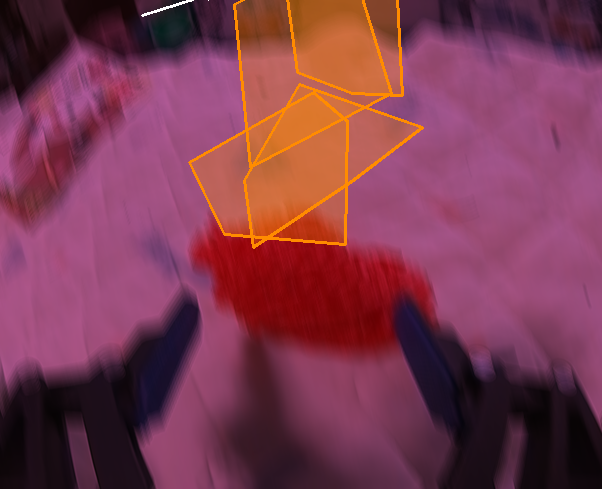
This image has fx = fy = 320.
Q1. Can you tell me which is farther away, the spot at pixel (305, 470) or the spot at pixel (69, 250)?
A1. In this photo, of the spot at pixel (305, 470) and the spot at pixel (69, 250), the more distant one is the spot at pixel (69, 250).

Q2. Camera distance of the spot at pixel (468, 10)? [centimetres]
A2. Looking through the camera, the spot at pixel (468, 10) is about 83.1 cm away.

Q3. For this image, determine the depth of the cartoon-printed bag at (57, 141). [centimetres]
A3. The camera depth at the cartoon-printed bag at (57, 141) is 28.6 cm.

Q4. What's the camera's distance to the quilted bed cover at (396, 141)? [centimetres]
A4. From where the picture was taken, the quilted bed cover at (396, 141) is about 20.1 cm away.

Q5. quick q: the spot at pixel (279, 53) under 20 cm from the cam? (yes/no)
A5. No.

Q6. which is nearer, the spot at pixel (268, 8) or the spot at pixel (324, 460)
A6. Looking at the spot at pixel (268, 8) and the spot at pixel (324, 460), the camera sits closer to the spot at pixel (324, 460).

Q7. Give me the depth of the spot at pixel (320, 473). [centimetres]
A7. The depth of the spot at pixel (320, 473) is 10.6 cm.

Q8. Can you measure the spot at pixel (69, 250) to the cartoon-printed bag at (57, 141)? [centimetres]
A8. The 3D distance between the spot at pixel (69, 250) and the cartoon-printed bag at (57, 141) comes to 18.3 cm.

